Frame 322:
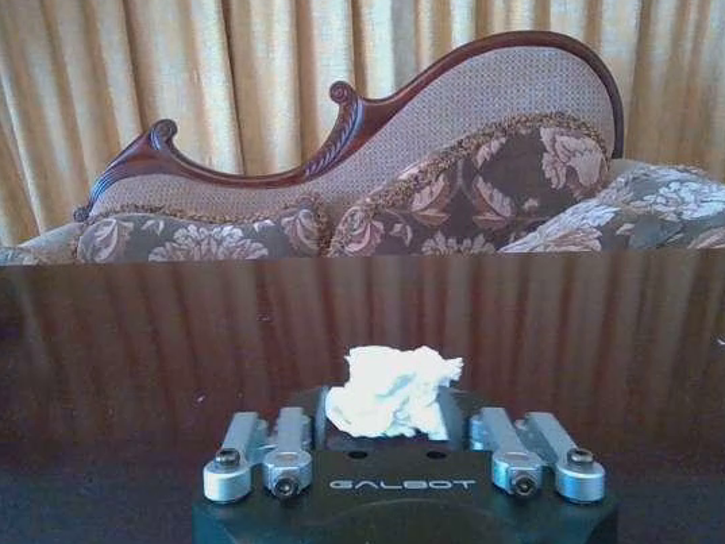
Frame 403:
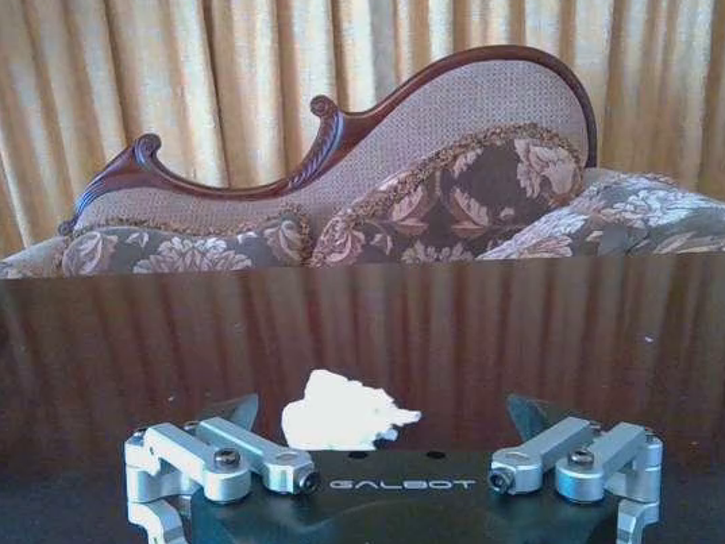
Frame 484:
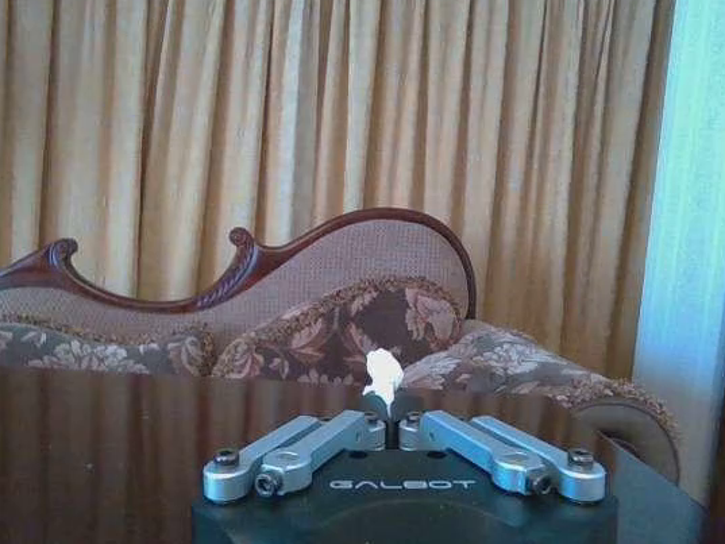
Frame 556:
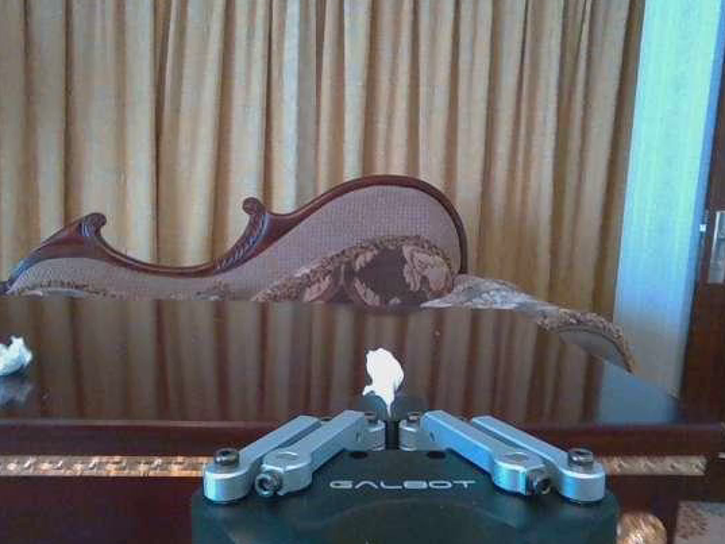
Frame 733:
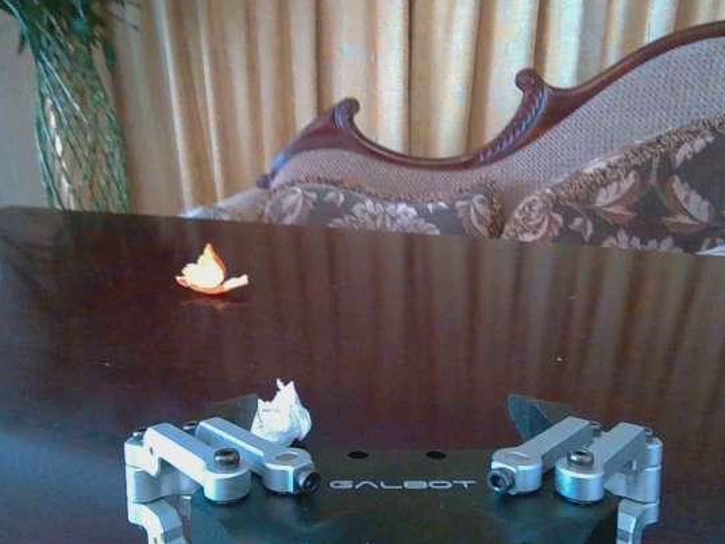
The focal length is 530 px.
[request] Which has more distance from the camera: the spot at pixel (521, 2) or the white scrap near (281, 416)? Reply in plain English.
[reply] The spot at pixel (521, 2), by depth.
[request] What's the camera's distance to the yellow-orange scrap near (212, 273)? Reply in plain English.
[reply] Roughly 425 millimetres.
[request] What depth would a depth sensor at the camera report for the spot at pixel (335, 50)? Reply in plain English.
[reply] The spot at pixel (335, 50) sits about 2222 millimetres away.
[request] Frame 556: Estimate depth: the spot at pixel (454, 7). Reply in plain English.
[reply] Somewhere near 2481 millimetres.
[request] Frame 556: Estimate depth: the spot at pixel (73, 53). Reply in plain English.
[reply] Estimated at 2295 millimetres.
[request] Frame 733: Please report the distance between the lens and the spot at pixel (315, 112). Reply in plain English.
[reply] 2317 millimetres.
